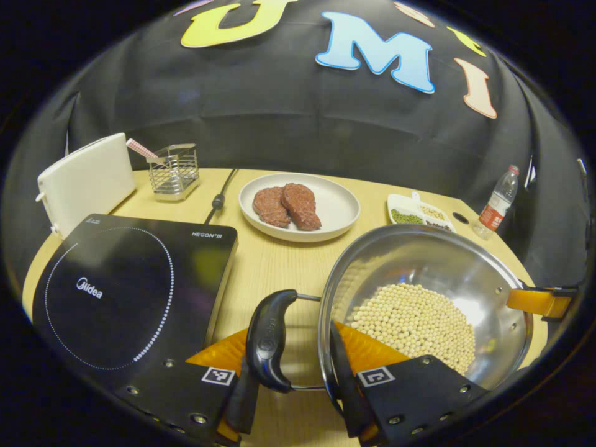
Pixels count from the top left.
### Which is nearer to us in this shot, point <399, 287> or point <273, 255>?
point <399, 287>

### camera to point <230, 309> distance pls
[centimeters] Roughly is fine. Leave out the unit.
18

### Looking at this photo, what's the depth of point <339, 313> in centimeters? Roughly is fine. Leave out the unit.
16

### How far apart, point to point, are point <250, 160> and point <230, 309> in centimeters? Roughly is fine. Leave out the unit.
48

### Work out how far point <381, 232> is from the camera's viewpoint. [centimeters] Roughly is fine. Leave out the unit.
18

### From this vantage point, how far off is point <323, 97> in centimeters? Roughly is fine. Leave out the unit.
42

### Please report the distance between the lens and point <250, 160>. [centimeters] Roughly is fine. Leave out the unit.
54

